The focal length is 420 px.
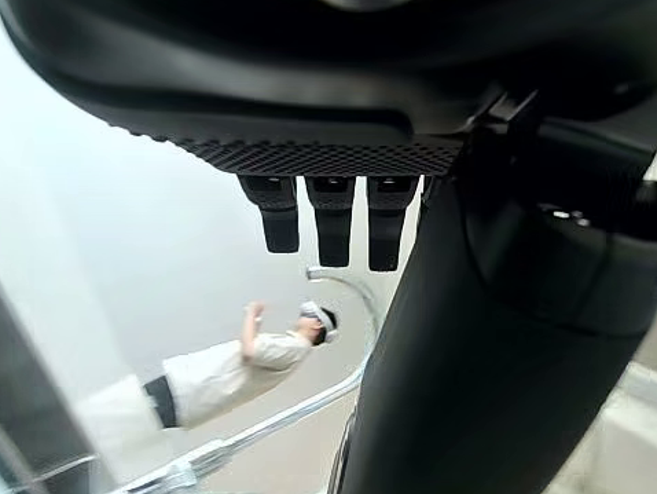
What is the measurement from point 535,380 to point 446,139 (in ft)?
0.13

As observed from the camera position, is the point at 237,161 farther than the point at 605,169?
Yes

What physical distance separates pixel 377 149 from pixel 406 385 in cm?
4.3

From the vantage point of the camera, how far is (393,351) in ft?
0.24

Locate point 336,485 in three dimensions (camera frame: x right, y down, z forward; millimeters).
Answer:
(2, 57, 99)

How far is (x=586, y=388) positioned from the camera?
58 millimetres

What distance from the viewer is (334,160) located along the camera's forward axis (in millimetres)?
85

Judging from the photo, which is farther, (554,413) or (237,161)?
(237,161)

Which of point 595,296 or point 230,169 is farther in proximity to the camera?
point 230,169

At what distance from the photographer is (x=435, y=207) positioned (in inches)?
2.56

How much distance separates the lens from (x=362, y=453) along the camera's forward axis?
0.269 feet

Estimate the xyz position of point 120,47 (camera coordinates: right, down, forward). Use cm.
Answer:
(-2.5, -2.4, 5.3)

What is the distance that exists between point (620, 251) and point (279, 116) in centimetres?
4.7

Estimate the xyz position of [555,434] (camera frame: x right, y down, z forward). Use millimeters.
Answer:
(36, 30, 63)

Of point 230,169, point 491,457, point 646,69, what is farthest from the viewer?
point 230,169

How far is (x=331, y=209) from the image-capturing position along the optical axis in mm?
170

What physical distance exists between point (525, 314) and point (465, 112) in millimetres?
28

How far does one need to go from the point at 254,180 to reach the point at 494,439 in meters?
0.09

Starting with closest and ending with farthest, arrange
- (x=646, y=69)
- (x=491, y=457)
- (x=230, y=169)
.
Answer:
(x=646, y=69) < (x=491, y=457) < (x=230, y=169)

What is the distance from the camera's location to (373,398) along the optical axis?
7.8 cm

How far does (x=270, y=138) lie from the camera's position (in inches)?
2.66

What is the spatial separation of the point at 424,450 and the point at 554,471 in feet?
0.08

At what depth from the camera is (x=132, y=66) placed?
0.182 feet
